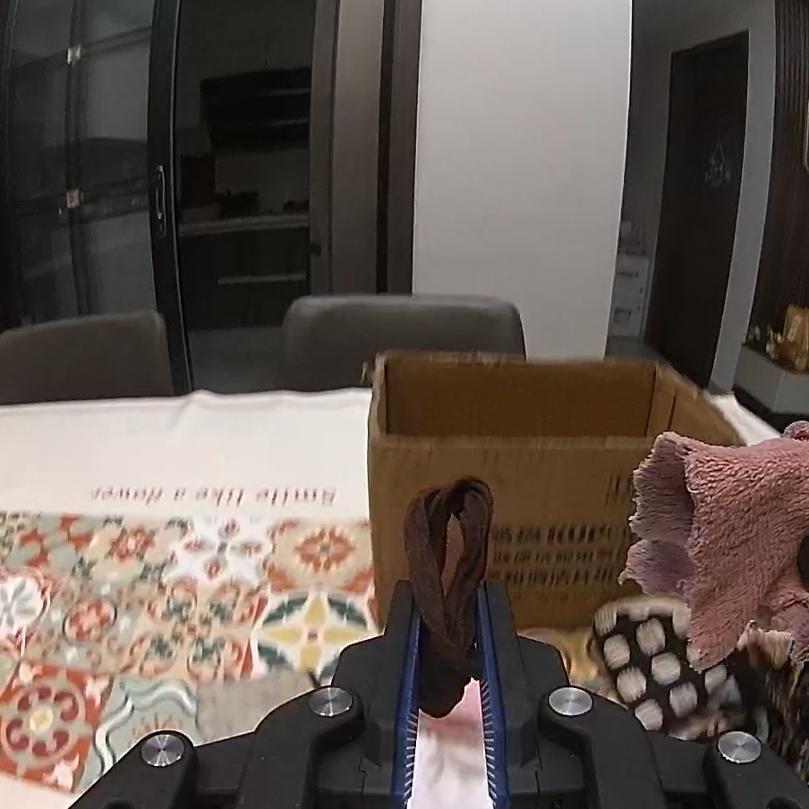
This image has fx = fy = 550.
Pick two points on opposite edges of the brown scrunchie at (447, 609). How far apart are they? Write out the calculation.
Real size ≈ 5.5 cm
Edges: (431, 715), (451, 484)
Apparent size = √((451 − 431)² + (715 − 484)²) = 232 px
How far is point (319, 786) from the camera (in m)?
0.062
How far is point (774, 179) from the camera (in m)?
2.051
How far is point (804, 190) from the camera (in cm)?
205.9
